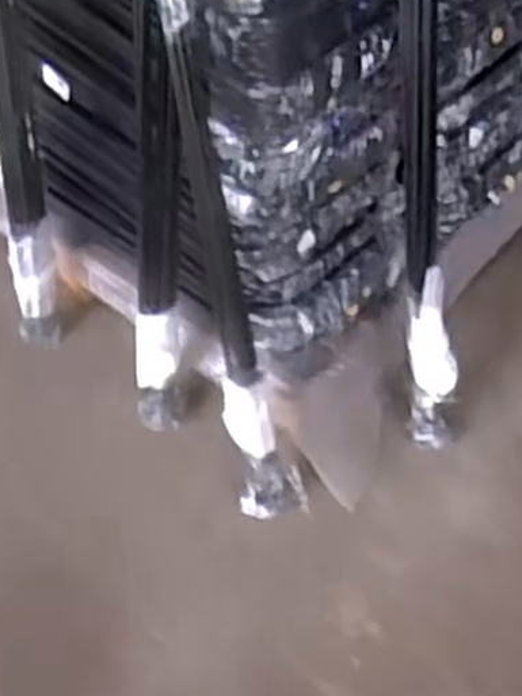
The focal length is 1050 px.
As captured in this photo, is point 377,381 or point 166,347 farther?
point 377,381

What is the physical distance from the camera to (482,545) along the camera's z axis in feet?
5.400

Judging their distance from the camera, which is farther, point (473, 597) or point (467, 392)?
point (467, 392)

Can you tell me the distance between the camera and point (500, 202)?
6.498ft

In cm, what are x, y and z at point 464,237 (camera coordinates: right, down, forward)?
(37.2, -20.2, 193.0)

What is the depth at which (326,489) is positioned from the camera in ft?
5.543

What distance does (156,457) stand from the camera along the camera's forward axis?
1.730m

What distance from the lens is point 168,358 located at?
1.677 m

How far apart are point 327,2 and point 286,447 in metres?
0.686

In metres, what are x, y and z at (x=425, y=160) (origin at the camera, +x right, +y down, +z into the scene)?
(0.223, -0.255, 1.431)

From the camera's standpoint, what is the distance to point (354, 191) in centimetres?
164.0

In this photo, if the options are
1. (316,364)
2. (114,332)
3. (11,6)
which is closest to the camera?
(11,6)

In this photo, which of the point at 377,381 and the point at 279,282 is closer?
the point at 279,282

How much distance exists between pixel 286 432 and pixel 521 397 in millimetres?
431

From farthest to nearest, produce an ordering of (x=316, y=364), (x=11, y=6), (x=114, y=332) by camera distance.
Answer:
(x=114, y=332)
(x=316, y=364)
(x=11, y=6)

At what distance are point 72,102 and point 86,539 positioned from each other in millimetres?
698

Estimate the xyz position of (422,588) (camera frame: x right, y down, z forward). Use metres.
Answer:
(0.244, 0.365, 1.603)

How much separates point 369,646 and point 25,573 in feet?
1.748

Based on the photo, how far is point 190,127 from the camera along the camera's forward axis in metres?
1.321

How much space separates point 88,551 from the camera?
1.637 meters

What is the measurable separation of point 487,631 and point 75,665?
1.998ft

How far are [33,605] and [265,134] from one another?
782 mm

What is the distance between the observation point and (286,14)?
4.195ft
